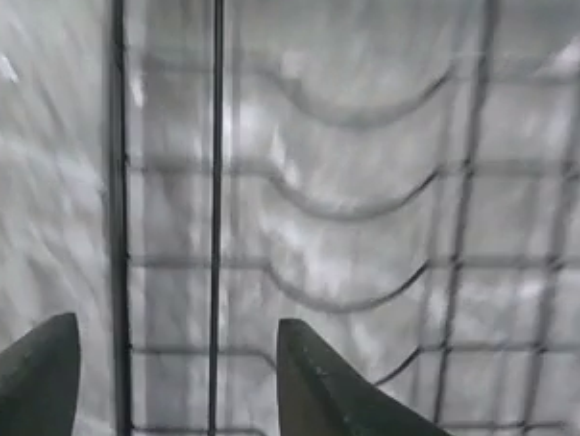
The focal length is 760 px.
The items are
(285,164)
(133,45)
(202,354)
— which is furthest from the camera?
(202,354)

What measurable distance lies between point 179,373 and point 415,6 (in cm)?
16.9

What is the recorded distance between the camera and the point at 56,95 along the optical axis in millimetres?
266

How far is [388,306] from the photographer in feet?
1.03

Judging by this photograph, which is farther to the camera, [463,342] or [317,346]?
[463,342]

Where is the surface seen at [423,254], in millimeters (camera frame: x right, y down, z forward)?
(52, 15, 308)

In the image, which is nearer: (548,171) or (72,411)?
(72,411)

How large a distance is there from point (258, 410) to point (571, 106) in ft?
0.57

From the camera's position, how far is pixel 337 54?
277 millimetres

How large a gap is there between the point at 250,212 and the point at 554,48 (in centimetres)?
12.6

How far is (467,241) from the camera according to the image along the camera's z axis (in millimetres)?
309

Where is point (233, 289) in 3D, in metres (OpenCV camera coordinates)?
(-0.023, 0.028, 0.301)

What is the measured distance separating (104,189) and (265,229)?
0.06m

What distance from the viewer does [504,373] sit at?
33.2cm

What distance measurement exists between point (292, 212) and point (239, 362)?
2.67 inches

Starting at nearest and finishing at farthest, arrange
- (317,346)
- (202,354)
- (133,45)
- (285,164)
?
(317,346) < (133,45) < (285,164) < (202,354)

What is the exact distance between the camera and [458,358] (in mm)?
326

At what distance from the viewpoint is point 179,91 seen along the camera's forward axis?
273 mm

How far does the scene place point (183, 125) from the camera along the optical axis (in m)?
0.28

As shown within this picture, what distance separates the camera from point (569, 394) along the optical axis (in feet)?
1.12

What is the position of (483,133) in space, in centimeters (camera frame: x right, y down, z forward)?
(7.2, -3.2, 29.6)

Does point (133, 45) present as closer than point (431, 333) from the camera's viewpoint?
Yes

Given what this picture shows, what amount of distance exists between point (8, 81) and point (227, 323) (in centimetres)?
12.6
